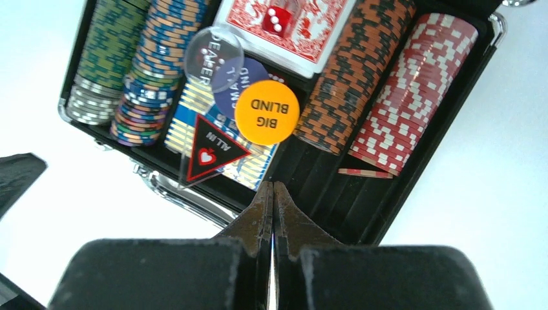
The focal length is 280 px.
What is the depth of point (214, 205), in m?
0.271
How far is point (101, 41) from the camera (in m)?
0.217
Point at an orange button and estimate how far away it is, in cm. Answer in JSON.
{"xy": [267, 110], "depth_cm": 20.5}
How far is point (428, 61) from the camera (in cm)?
17.8
